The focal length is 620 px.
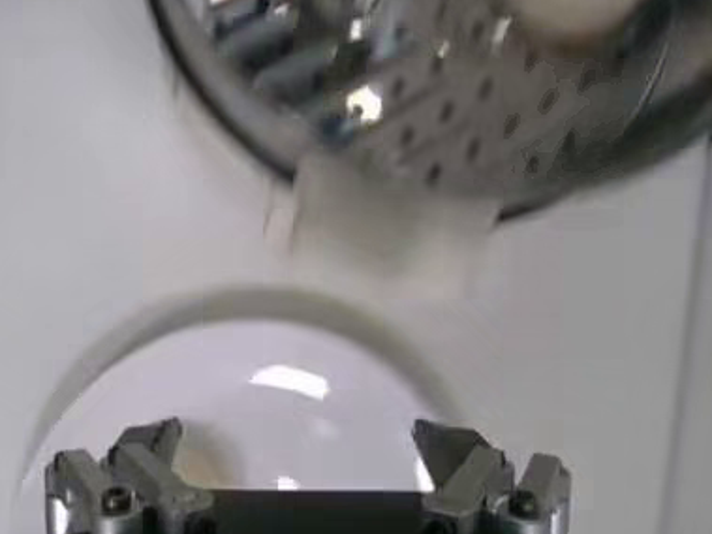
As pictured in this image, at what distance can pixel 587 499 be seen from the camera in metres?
0.481

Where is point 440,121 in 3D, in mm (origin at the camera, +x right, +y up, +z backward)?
(41, 74, -325)

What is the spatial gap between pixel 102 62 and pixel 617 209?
1.310 ft

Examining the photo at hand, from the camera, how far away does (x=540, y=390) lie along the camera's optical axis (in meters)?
0.478

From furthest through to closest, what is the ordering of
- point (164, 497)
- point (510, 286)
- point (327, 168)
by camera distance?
point (510, 286)
point (327, 168)
point (164, 497)

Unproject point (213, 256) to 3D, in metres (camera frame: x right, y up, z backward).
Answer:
(-0.102, 0.007, -0.426)

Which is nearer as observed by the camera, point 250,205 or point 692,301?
point 250,205

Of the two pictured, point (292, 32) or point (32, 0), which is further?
point (32, 0)

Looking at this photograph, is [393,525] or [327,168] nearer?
[393,525]

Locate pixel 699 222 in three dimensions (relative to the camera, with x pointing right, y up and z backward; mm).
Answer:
(264, 34, -521)

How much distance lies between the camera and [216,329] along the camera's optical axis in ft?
1.307

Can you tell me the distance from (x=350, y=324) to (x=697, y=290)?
27.7cm

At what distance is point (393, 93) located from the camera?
31.9 centimetres

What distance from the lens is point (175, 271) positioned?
418 mm

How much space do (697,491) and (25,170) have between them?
547 millimetres

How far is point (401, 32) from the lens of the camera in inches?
12.65

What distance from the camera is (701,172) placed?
0.525 metres

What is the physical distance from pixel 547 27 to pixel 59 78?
0.314 metres

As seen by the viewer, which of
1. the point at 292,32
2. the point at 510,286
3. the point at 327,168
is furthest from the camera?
the point at 510,286

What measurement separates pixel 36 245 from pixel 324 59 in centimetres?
23.7

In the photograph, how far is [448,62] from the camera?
0.328m

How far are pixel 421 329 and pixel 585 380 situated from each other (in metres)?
0.133

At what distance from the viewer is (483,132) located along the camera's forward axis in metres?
0.332
